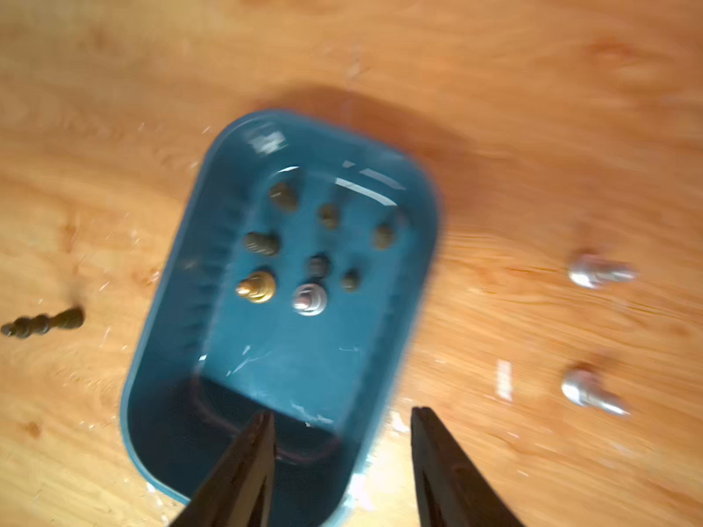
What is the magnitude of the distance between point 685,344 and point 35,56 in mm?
627

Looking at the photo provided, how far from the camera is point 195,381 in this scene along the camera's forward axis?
25.3 centimetres

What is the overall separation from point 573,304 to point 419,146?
17.1 centimetres

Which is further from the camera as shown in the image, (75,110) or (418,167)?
(75,110)

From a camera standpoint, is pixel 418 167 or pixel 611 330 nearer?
pixel 418 167

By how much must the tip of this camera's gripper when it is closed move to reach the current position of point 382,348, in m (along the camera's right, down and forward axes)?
(0.027, 0.015, 0.144)

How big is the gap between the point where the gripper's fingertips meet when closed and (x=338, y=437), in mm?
174

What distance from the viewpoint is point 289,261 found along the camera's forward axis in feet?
0.835

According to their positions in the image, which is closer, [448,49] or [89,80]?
[448,49]

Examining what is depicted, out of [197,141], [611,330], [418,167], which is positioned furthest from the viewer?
[197,141]

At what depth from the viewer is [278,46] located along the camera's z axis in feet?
0.866

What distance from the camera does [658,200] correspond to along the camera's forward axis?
0.781ft

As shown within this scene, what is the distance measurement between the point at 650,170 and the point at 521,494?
0.259 meters

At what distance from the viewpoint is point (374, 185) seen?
0.796 feet

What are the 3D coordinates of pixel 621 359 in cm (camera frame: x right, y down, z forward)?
(20.9, 6.9, 23.7)

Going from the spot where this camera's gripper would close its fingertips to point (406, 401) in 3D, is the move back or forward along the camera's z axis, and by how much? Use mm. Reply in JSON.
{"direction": "forward", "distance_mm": 150}

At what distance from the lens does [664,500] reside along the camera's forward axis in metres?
0.233

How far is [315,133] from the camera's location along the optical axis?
19.8 cm

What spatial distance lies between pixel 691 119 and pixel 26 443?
632 mm

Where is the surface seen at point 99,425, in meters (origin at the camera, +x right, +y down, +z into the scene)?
(-0.231, 0.139, 0.267)

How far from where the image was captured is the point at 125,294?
0.268 m

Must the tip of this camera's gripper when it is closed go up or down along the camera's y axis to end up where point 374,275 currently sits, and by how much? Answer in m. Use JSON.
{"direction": "up", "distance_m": 0.040}

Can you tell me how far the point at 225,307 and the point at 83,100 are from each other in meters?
0.239

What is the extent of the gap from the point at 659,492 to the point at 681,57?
31.5 cm

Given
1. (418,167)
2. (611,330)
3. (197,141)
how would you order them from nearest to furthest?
(418,167)
(611,330)
(197,141)

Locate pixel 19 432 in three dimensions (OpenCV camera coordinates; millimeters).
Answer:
(-314, 149, 272)

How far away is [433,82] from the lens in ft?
0.828
